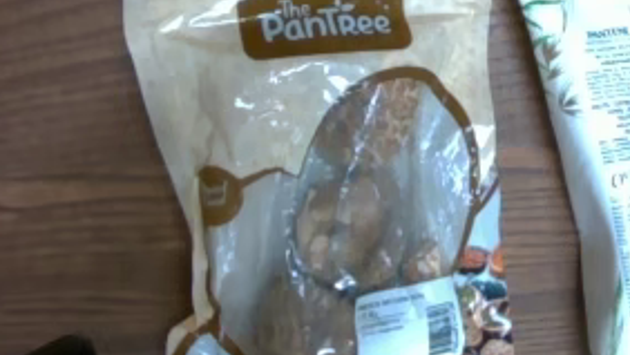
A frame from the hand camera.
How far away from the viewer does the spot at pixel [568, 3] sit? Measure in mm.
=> 297
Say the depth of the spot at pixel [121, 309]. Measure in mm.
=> 344
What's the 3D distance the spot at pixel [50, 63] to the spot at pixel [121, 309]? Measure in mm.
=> 109
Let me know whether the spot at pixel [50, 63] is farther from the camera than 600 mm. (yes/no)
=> no
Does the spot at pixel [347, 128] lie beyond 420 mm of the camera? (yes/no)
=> no
